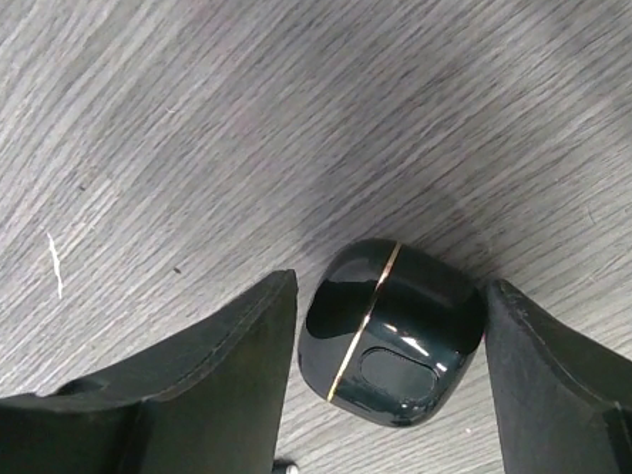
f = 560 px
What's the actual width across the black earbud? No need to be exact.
4 cm
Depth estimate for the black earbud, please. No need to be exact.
14 cm
